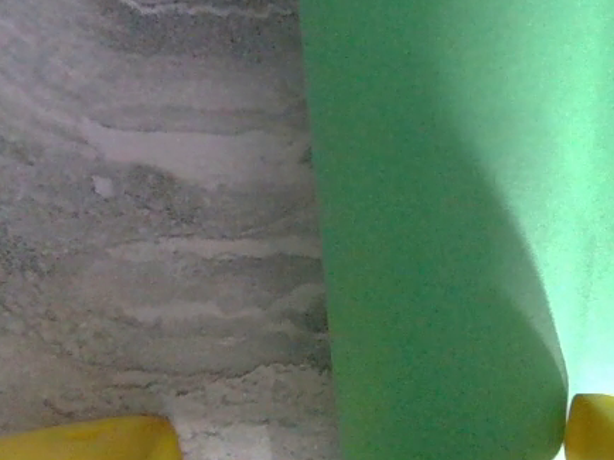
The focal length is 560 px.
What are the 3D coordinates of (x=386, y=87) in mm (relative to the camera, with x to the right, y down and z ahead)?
(10, -18, 71)

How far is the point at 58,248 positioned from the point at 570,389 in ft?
0.28

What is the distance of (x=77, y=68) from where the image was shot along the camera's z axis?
0.07m

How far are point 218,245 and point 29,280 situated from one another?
2.6 centimetres

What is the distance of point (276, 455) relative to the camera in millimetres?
96

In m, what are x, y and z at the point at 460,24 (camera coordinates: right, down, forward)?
(0.019, -0.026, 0.068)

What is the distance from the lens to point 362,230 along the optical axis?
7.8 cm

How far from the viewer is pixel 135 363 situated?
8.6 cm

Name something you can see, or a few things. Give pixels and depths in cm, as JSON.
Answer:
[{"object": "paper", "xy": [528, 133], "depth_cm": 7.5}]

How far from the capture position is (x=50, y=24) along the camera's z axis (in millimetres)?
68

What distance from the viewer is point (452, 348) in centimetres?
8.3

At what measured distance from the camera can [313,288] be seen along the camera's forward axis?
0.09 metres

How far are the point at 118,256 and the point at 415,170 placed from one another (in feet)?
0.14

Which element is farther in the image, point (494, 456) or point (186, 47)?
point (494, 456)

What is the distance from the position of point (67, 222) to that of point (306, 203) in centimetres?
3.2

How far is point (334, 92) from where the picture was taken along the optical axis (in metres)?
0.07
